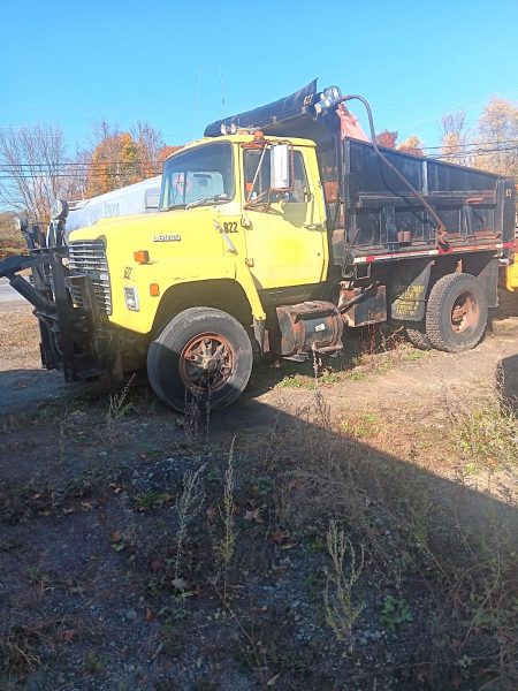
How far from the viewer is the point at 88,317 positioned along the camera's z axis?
569 cm

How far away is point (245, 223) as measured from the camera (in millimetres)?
5785

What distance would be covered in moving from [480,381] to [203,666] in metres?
4.95

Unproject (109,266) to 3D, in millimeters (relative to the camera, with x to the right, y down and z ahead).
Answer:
(-1417, -749, 5223)

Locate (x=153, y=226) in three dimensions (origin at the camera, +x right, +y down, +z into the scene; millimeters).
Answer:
(-1011, -1143, 5273)

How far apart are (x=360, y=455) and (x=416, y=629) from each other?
1724 mm

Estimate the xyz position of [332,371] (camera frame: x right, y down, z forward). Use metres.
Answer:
(0.95, 0.34, 7.13)

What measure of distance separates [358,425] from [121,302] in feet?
8.30

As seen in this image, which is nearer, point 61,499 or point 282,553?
point 282,553

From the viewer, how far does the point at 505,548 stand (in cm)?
292

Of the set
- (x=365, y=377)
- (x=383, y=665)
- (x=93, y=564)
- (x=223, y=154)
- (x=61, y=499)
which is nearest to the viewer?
(x=383, y=665)

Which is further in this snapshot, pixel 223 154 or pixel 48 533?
pixel 223 154

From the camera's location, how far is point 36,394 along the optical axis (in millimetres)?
6707

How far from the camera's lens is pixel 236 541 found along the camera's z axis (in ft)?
10.6

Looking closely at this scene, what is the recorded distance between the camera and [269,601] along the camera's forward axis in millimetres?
2781

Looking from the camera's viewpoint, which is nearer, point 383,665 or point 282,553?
point 383,665

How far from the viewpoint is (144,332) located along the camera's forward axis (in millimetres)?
5301

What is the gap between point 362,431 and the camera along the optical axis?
15.8 ft

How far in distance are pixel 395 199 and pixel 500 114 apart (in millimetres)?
39934

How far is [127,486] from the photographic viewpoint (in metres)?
3.96

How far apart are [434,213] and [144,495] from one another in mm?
5663

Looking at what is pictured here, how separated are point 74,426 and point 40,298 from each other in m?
1.64

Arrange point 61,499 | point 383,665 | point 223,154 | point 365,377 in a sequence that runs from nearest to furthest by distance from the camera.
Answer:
point 383,665 → point 61,499 → point 223,154 → point 365,377
